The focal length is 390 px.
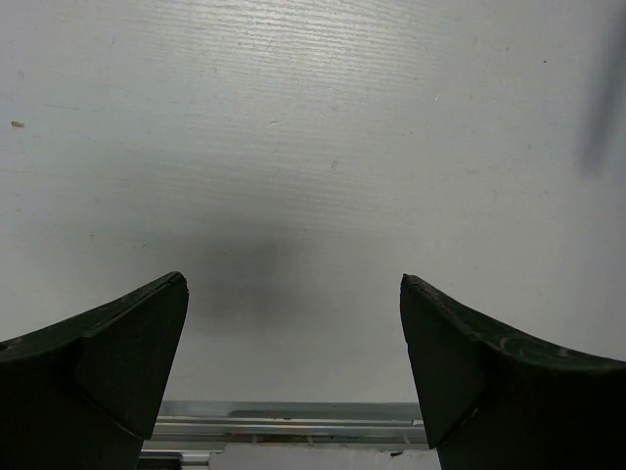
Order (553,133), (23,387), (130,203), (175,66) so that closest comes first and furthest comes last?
(23,387)
(175,66)
(130,203)
(553,133)

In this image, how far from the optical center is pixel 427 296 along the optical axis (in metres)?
0.12

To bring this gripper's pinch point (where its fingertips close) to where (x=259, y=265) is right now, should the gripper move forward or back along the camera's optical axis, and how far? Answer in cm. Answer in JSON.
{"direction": "forward", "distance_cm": 13.3}

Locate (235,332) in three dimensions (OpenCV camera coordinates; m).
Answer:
(-0.055, 0.073, 0.298)

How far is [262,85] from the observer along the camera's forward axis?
0.24 m

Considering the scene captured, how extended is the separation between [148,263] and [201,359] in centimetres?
8.9

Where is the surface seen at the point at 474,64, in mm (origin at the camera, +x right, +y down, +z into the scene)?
(113, -117, 255)

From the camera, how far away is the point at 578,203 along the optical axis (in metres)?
0.30

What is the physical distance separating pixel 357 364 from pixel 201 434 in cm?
15.1

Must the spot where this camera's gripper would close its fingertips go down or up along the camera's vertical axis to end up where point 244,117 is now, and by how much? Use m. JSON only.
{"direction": "up", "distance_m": 0.095}

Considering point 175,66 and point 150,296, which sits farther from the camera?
point 175,66

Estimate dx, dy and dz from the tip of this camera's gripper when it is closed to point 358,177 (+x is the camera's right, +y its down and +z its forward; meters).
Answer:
(0.042, -0.060, 0.121)

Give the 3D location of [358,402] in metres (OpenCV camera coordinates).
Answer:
(0.047, 0.145, 0.337)

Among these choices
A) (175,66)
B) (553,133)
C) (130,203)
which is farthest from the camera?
(553,133)

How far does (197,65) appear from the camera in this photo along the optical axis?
0.770 ft

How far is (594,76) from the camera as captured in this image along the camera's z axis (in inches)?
10.53

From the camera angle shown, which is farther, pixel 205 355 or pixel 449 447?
pixel 205 355

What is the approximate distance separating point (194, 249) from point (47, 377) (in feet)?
0.67

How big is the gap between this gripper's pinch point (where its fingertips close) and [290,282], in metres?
0.14

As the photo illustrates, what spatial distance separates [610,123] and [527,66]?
8.3 centimetres

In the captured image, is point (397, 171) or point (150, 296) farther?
point (397, 171)

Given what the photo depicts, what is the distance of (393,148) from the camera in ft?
0.87

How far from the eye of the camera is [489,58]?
0.26 m

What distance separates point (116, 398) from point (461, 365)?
8.5cm

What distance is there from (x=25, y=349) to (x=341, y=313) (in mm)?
247

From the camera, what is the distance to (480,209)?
29.0cm

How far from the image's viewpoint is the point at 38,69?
225 mm
